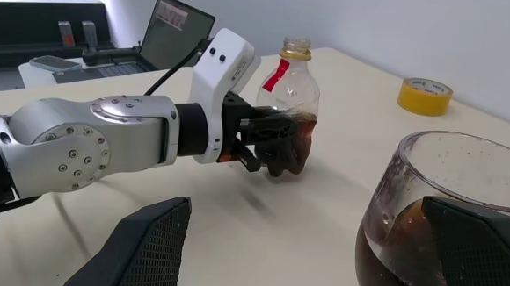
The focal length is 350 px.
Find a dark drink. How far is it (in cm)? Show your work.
Position in the image: (282, 154)
Edges: (267, 168), (312, 130)
Apparent size = √((312 − 267)² + (168 − 130)²) = 59 px
Physical size ≈ 6.7 cm
Depth = focal length × physical size / apparent size = 350 × 6.7 / 59 = 39.7 cm
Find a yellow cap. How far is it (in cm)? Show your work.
Position in the image: (426, 97)
Edges: (401, 89), (447, 104)
Apparent size = √((447 − 401)² + (104 − 89)²) = 48 px
Physical size ≈ 8.5 cm
Depth = focal length × physical size / apparent size = 350 × 8.5 / 48 = 62.0 cm
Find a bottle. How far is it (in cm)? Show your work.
Position in the image: (288, 90)
Edges: (279, 175), (294, 38)
Apparent size = √((294 − 279)² + (175 − 38)²) = 138 px
Physical size ≈ 14.8 cm
Depth = focal length × physical size / apparent size = 350 × 14.8 / 138 = 37.5 cm
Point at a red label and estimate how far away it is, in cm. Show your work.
Position in the image: (269, 86)
Edges: (267, 89), (287, 60)
Apparent size = √((287 − 267)² + (89 − 60)²) = 35 px
Physical size ≈ 3.8 cm
Depth = focal length × physical size / apparent size = 350 × 3.8 / 35 = 38.0 cm
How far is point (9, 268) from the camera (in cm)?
27.2
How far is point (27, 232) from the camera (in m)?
0.303
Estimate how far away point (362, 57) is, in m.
0.824
